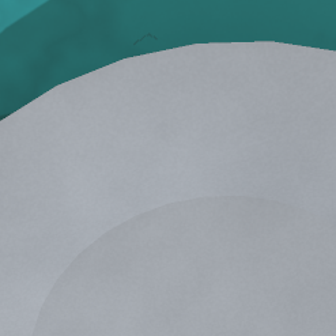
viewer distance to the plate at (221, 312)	8.0 inches.
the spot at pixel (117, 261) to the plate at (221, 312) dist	1.2 inches.
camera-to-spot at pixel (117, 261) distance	7.7 inches.
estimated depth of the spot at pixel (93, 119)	6.8 inches.
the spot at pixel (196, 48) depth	6.6 inches.
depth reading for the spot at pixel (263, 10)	7.2 inches.
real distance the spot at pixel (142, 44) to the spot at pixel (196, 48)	0.8 inches.
